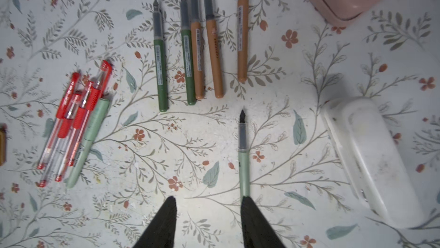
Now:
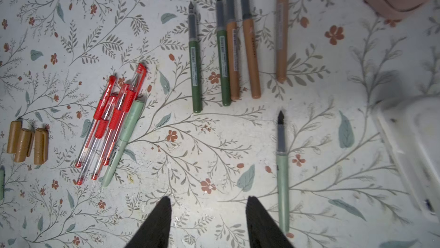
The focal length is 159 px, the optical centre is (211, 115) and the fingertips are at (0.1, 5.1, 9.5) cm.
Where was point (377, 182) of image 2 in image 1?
[325, 174]
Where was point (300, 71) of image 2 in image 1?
[260, 72]
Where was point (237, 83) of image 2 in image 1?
[201, 83]
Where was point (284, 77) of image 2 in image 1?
[245, 78]
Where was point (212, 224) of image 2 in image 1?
[179, 220]
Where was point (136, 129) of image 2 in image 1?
[102, 128]
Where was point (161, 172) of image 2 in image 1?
[129, 171]
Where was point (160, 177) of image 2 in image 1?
[127, 176]
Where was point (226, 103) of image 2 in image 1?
[191, 102]
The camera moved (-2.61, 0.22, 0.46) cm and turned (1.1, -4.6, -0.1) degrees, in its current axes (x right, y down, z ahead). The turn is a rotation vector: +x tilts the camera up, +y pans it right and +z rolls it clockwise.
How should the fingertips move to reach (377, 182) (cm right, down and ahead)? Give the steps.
Match in image 1: (325, 174)
Lens distortion: small
Corrected for the turn = (325, 174) rotated by (-1.1, 4.6, 0.1) degrees = (346, 182)
Shift in x = 346 − 377 = -31 px
Pixels from centre = 346 − 211 = 135 px
Depth = (focal length × move right − pixels from centre × move ahead) / shift = (159 × (-2.61) − 135 × 0.46) / (-31) = (-414.99 − 62.1) / (-31) = -477.09 / (-31) = 15.4 cm
Right of the camera ≈ 16.2 cm
Down from the camera ≈ 6.0 cm
From the fingertips = (right, down, depth) − fingertips = (16.2, 6.0, 15.4) − (0.1, 5.1, 9.5) = (16.1, 0.9, 5.9) cm
Between the fingers? no
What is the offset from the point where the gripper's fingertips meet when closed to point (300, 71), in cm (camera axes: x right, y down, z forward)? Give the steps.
Match in image 1: (260, 72)
Lens distortion: small
Corrected for the turn = (260, 72) rotated by (-1.1, 4.6, 0.1) degrees = (274, 74)
Shift in x = 274 − 300 = -26 px
Pixels from centre = 274 − 211 = 63 px
Depth = (focal length × move right − pixels from centre × move ahead) / shift = (159 × (-2.61) − 63 × 0.46) / (-26) = (-414.99 − 28.98) / (-26) = -443.97 / (-26) = 17.1 cm
Right of the camera ≈ 9.7 cm
Down from the camera ≈ -4.5 cm
From the fingertips = (right, down, depth) − fingertips = (9.7, -4.5, 17.1) − (0.1, 5.1, 9.5) = (9.6, -9.6, 7.6) cm
Between the fingers? no
